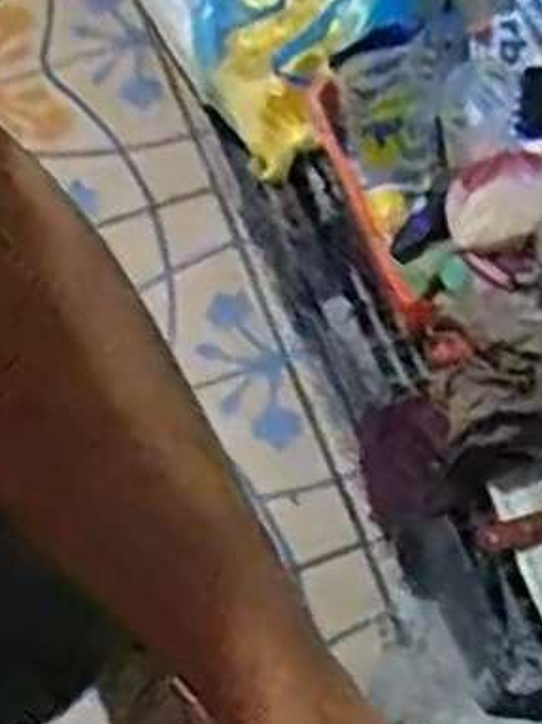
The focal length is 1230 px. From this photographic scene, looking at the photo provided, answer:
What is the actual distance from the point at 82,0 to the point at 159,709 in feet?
3.091

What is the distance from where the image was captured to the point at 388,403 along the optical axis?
4.404 ft

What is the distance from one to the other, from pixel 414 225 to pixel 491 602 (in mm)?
403

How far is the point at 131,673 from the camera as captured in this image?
127.5 cm

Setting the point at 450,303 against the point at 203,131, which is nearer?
the point at 450,303

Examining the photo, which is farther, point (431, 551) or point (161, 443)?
point (431, 551)

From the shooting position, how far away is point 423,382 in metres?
1.301

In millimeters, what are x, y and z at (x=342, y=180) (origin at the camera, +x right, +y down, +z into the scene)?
(77, -192, 1343)

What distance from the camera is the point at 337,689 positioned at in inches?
13.70

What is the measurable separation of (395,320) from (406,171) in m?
0.158

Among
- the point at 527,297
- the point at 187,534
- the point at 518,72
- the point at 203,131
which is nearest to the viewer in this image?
the point at 187,534

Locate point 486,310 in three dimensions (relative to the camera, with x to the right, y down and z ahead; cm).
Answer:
(21.7, -5.0, 124.6)

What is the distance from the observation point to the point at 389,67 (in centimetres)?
134.9

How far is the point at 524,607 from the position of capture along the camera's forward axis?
1.206 metres

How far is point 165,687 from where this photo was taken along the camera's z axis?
4.161 ft

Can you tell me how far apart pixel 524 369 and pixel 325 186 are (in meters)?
0.336

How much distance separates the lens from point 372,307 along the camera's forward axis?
1.352 meters

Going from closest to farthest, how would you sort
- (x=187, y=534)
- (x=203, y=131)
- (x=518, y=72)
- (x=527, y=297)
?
1. (x=187, y=534)
2. (x=527, y=297)
3. (x=518, y=72)
4. (x=203, y=131)

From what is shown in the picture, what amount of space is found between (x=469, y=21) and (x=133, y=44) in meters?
0.468

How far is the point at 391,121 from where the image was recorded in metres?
1.348

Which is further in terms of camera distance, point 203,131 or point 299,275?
point 203,131

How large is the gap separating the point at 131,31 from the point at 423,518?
2.513ft

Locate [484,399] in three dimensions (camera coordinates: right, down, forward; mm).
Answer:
(209, 37, 1205)
